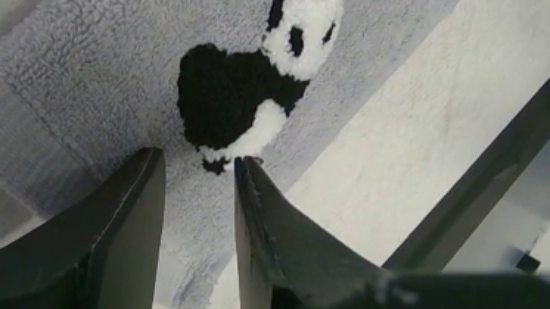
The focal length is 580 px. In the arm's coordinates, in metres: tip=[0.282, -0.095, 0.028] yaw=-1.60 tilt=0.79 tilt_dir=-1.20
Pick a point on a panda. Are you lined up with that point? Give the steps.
Panda: at (264, 71)
Going straight down, the gripper lands at: (167, 144)
Offset right in the picture ≈ 0.036 m
Offset up in the picture ≈ 0.008 m
Picture right, in the arm's axes = (cos(yaw), sin(yaw)) = (cos(-1.60), sin(-1.60)) = (-0.029, -1.000)
Picture up, in the arm's axes = (-sin(yaw), cos(yaw)) = (1.000, -0.029)
Move = offset right × picture right + offset up × picture up = 0.036 × (-0.029, -1.000) + 0.008 × (1.000, -0.029) = (0.007, -0.036) m
Target = tip + move = (0.282, -0.095) + (0.007, -0.036) = (0.289, -0.131) m
Distance to move = √(0.007² + (-0.036)²) = 0.037 m
Lined up (within 0.02 m)? 0.037 ≥ 0.02, so no
